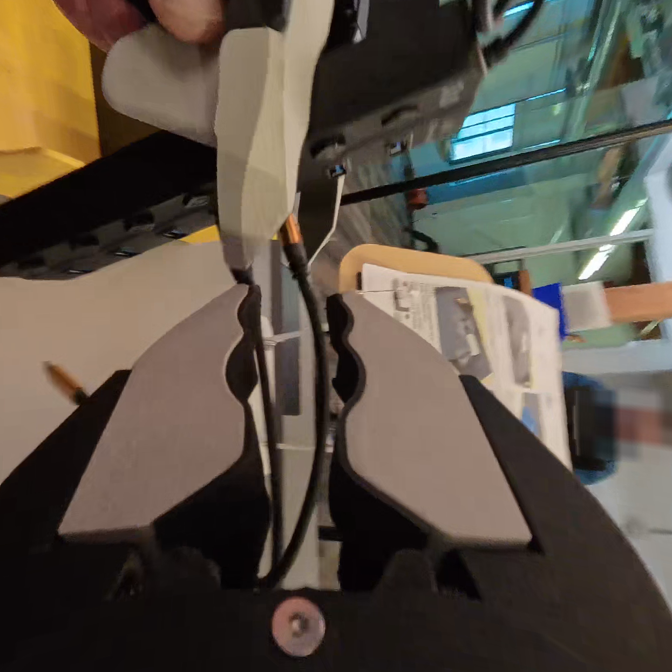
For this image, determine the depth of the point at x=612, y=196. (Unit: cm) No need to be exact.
473

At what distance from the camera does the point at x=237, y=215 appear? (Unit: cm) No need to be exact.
11

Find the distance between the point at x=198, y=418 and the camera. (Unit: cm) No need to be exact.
8

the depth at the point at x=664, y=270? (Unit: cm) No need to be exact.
378

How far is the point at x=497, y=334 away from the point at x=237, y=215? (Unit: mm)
540

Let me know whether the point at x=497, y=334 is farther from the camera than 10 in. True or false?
true

